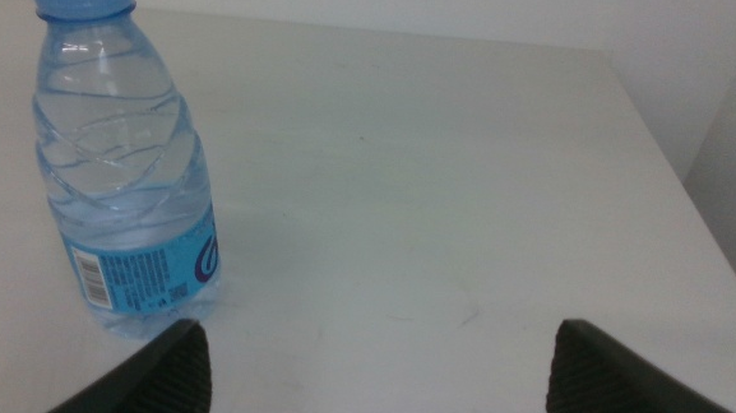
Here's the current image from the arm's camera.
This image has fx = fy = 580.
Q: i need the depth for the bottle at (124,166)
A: Estimated at 8.6 inches.
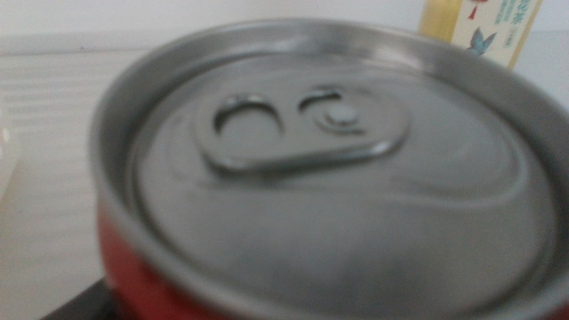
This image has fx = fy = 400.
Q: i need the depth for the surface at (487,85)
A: Estimated at 10.7 inches.
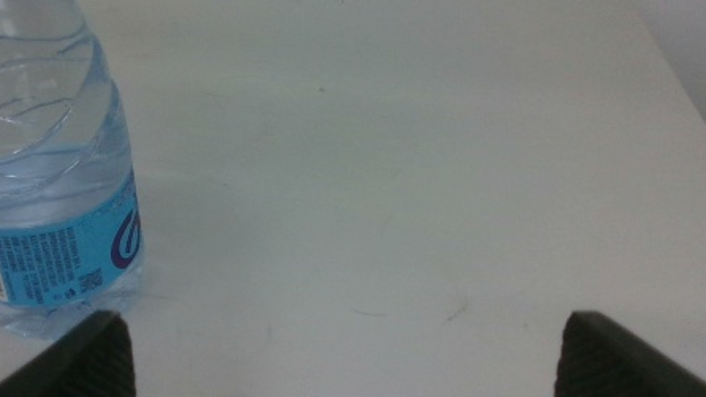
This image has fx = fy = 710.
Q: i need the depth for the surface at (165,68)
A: Estimated at 17.1 inches.
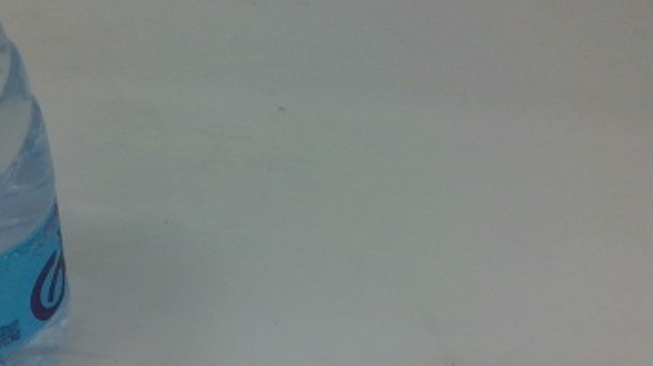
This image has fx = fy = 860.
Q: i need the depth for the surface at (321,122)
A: Estimated at 17.0 inches.
